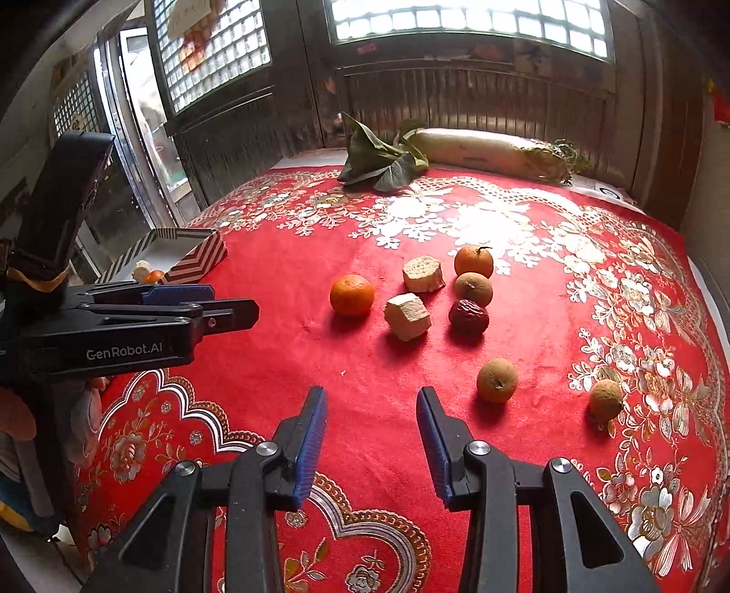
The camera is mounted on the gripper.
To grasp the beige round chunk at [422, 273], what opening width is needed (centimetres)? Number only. 2.9
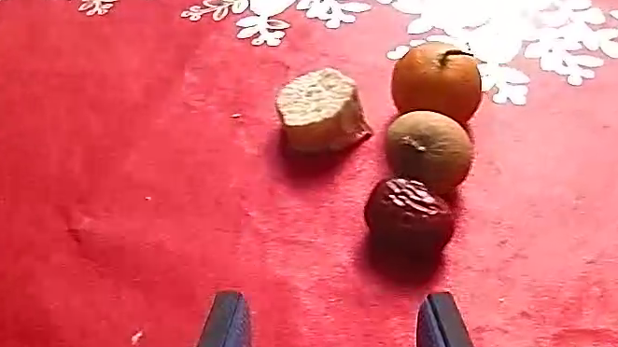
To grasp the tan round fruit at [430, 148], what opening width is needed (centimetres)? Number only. 2.8
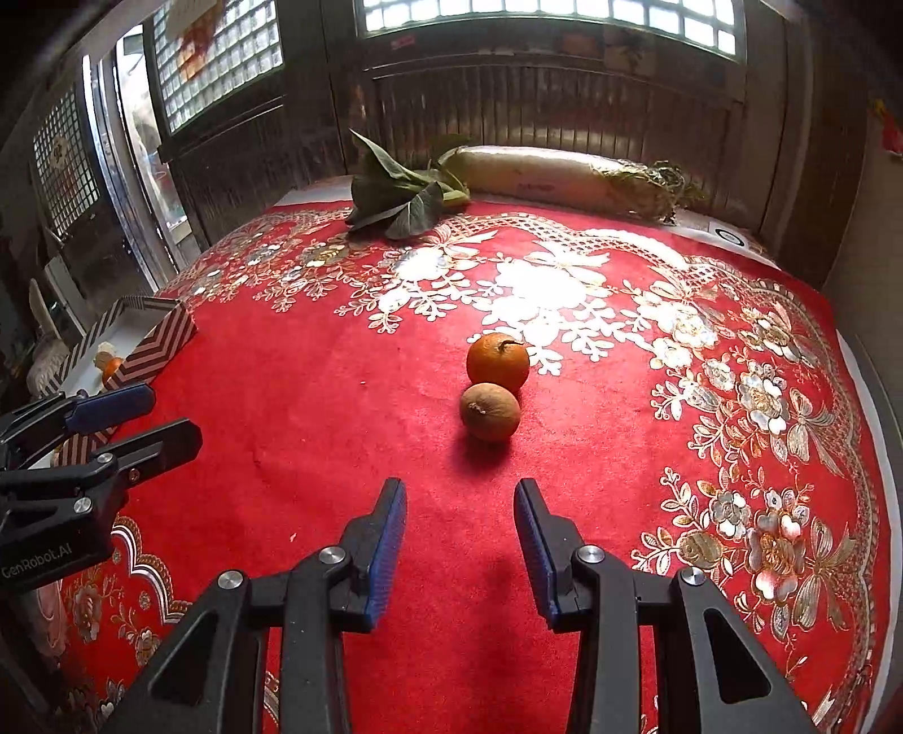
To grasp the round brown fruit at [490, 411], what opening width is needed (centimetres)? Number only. 2.7
